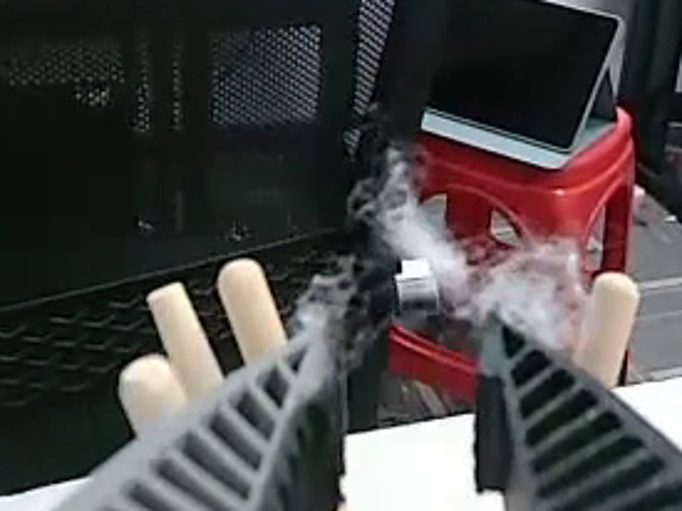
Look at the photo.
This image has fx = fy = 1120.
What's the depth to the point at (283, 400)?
11.7cm.
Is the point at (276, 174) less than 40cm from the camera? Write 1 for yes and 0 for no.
0
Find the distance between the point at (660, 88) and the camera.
222.5cm.
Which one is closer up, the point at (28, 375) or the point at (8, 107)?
The point at (8, 107).
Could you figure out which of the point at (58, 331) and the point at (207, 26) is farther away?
The point at (58, 331).
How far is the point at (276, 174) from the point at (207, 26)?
11.1cm.
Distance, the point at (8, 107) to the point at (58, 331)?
14.9cm.
